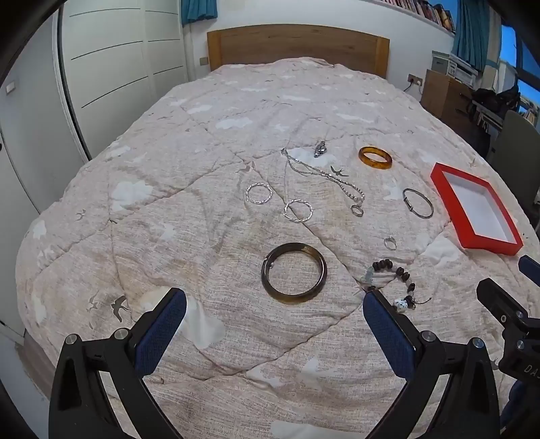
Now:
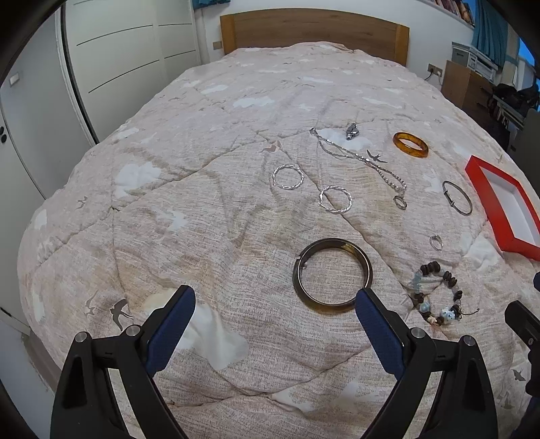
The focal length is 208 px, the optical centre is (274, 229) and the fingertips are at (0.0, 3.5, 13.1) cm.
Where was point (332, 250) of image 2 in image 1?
[293, 252]
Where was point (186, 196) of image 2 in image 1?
[174, 211]
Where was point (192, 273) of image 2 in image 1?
[181, 273]
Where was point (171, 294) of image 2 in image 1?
[161, 296]
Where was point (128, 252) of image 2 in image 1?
[126, 257]
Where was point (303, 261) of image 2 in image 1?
[269, 262]
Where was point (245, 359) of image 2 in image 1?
[223, 340]
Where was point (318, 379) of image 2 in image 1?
[283, 357]
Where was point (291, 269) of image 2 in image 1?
[259, 268]
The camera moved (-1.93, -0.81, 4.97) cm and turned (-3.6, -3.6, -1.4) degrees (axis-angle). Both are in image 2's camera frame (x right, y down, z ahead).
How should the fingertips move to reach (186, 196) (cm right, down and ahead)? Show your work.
In image 1: (174, 211)
Lens distortion: small
Without the rotation = (174, 211) rotated by (3.6, 3.6, 1.4) degrees = (190, 196)
Parallax in x = 190 - 186 = 4 px, too small to triangulate
Depth by eye: about 25.2 cm
Right of the camera: about -11.5 cm
Down from the camera: about -4.3 cm
From the fingertips = (right, down, depth) - fingertips = (-11.5, -4.3, 25.2) - (0.0, 3.5, 13.1) = (-11.5, -7.8, 12.1) cm
Between the fingers? no
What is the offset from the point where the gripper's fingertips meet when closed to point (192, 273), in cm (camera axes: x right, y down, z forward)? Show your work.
In image 1: (181, 273)
Lens distortion: small
Without the rotation = (181, 273) rotated by (3.6, 3.6, 1.4) degrees = (196, 257)
Parallax in y = 257 - 273 = -16 px
Pixels from centre = 257 - 229 = 28 px
Depth = (focal length * move down - pixels from centre * move ahead) / parallax = (208 * (-0.81) - 28 * 4.97) / (-16) = (-168.48 - 139.16) / (-16) = -307.64 / (-16) = 19.2 cm
Right of the camera: about -8.1 cm
Down from the camera: about 4.4 cm
From the fingertips = (right, down, depth) - fingertips = (-8.1, 4.4, 19.2) - (0.0, 3.5, 13.1) = (-8.1, 0.9, 6.1) cm
Between the fingers? no
